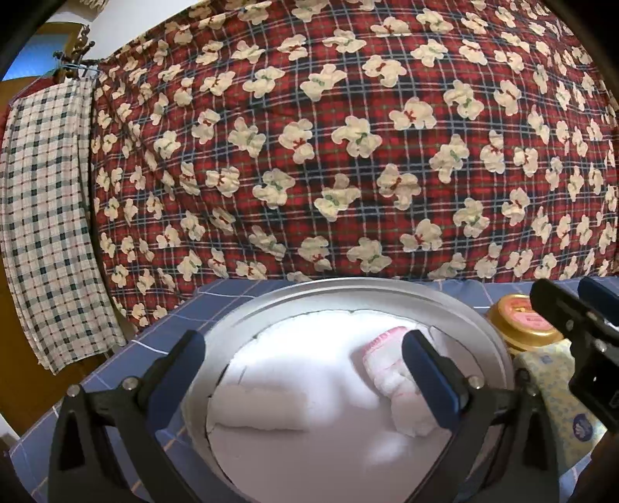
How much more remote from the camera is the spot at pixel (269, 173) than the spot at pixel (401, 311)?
10.6 centimeters

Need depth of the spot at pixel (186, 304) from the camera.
40.5 centimeters

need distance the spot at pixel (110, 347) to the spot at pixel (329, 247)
81.8 centimeters

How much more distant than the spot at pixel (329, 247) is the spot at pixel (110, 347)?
18.1 centimeters

